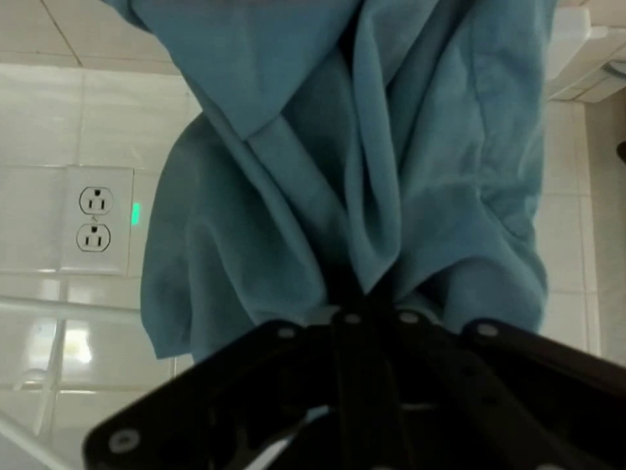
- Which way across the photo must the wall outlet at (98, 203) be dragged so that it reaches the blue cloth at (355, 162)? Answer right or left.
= right
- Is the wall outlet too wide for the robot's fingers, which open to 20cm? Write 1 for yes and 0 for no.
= 0
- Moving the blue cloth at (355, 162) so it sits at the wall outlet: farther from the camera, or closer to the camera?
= farther
